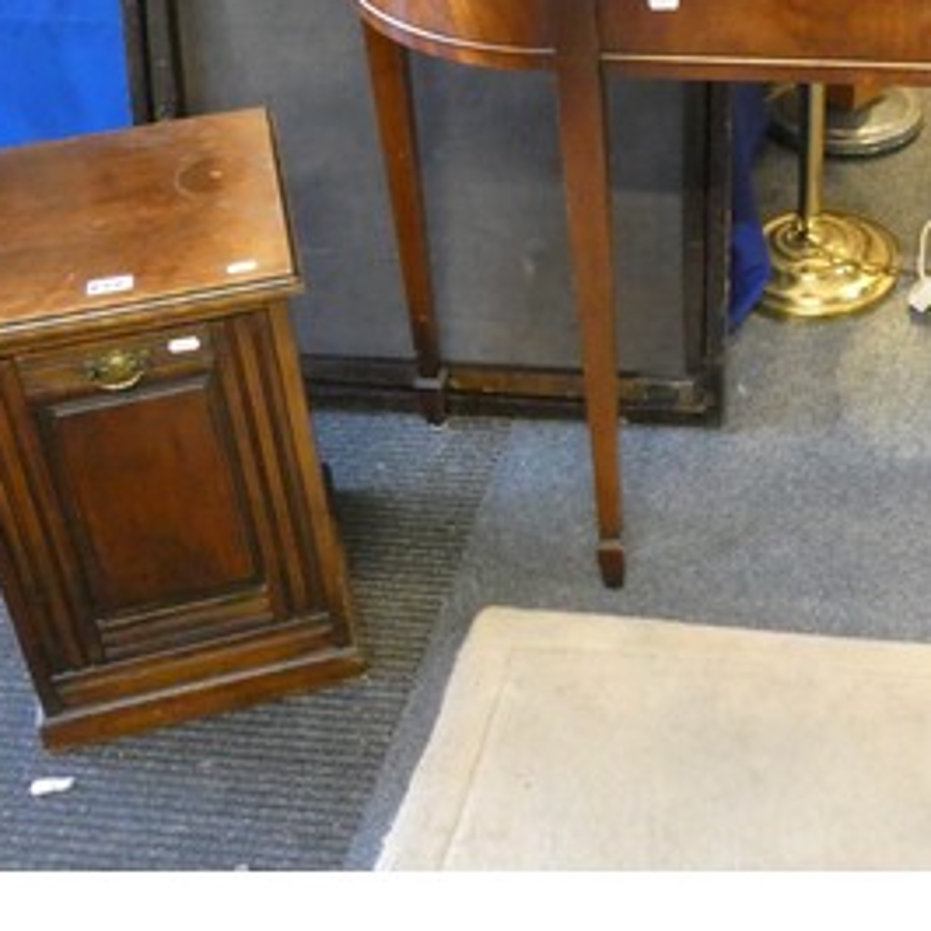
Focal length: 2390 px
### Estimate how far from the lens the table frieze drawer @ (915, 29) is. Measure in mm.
Its depth is about 2518 millimetres.

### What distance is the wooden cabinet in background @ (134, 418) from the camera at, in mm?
Somewhere near 2622 millimetres.

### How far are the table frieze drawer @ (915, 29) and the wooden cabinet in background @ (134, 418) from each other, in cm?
They're about 94.9 centimetres apart.

